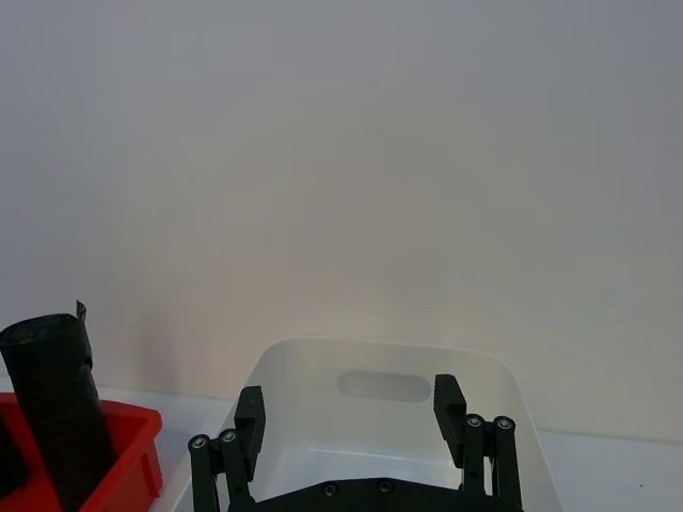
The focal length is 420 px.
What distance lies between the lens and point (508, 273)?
35.1 cm

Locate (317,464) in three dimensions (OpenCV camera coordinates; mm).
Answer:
(-19, 190, 381)

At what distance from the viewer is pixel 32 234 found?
409 millimetres

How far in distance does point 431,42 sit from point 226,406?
39.7cm

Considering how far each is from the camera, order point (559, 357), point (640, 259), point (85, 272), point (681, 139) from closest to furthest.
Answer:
point (681, 139) → point (640, 259) → point (559, 357) → point (85, 272)

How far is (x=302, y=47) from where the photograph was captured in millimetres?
301

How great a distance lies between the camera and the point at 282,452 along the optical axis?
0.38 m

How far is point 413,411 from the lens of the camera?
37.5 centimetres

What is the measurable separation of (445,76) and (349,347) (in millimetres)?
227

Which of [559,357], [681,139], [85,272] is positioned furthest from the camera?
[85,272]

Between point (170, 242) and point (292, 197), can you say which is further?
point (170, 242)

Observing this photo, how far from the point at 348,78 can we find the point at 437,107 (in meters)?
0.07

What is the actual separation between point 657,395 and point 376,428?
0.849ft

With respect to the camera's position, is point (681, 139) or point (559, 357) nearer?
point (681, 139)

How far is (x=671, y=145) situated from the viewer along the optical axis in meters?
0.29

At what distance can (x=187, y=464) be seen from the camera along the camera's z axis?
0.39m

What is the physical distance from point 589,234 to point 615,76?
11.4 centimetres

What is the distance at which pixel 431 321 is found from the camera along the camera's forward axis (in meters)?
0.38

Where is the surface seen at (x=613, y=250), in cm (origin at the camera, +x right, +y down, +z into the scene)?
(21.6, -0.5, 32.9)

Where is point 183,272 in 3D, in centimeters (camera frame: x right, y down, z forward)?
(-14.9, 1.5, 40.3)

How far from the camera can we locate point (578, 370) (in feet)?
1.25

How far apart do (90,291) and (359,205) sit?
0.29 metres

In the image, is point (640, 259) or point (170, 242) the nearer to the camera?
point (640, 259)
